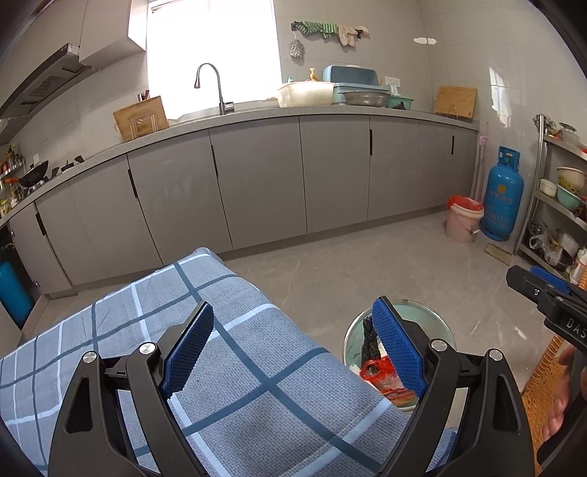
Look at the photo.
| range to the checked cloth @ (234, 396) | 199 mm |
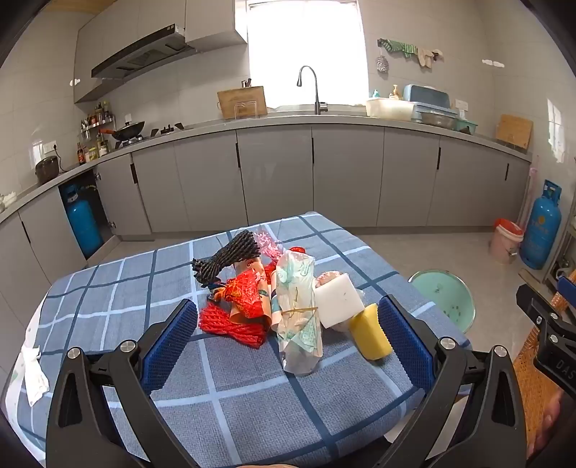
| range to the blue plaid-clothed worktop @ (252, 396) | 223 mm |
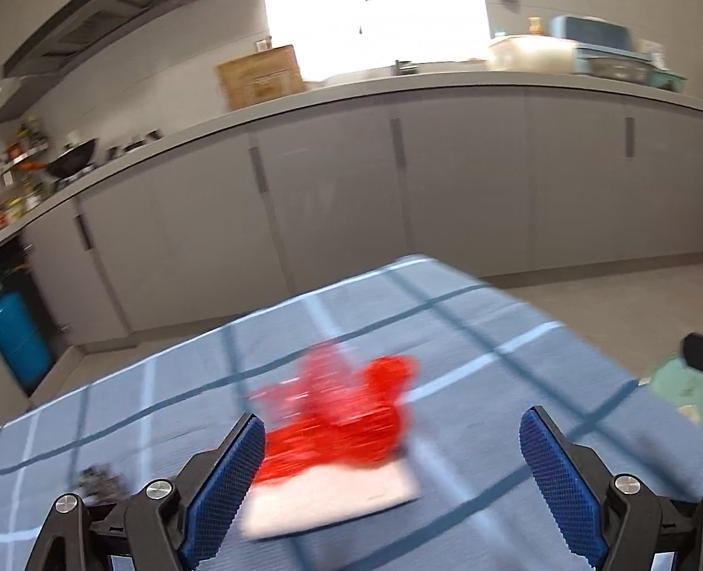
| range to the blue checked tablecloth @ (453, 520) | 173 mm |
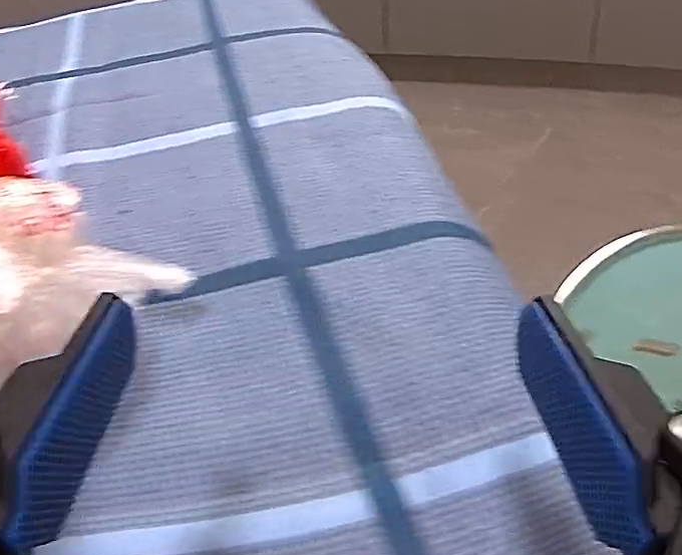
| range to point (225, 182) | 281 mm |
